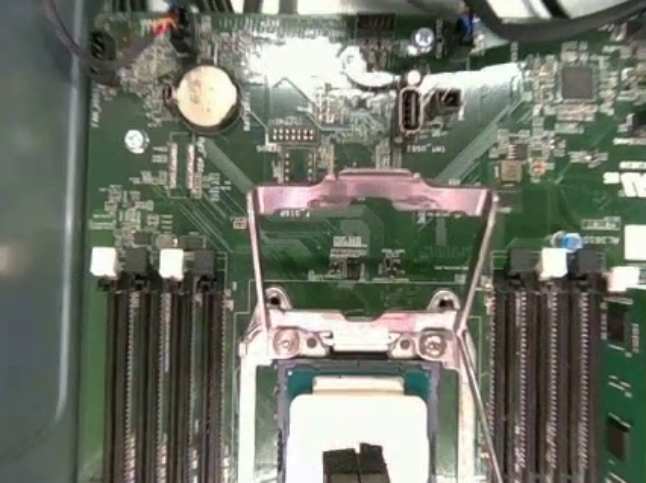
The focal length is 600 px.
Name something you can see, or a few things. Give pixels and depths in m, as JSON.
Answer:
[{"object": "motherboard socket", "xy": [361, 339], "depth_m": 0.190}]

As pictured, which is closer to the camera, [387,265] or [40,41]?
[40,41]

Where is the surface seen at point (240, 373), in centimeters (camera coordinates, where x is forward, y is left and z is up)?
(19.5, 2.7, -4.2)

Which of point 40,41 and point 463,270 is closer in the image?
point 40,41

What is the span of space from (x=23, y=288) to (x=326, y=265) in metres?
0.090

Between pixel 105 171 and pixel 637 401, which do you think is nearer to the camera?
pixel 637 401

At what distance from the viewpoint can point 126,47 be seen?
198mm

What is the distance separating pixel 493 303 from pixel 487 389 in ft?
0.091

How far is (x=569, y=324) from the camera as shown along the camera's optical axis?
0.192 metres

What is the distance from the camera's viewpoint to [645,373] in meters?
0.167

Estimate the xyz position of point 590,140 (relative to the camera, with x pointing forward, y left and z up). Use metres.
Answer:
(0.198, -0.089, 0.034)

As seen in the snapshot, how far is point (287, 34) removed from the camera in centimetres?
19.9

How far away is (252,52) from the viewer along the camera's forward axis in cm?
19.9

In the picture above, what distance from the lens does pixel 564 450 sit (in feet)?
0.629

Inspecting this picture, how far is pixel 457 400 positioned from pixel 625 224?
0.263 ft

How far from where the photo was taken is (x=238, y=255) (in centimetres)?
19.7

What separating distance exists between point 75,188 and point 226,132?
0.052 metres

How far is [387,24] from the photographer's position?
0.194 metres
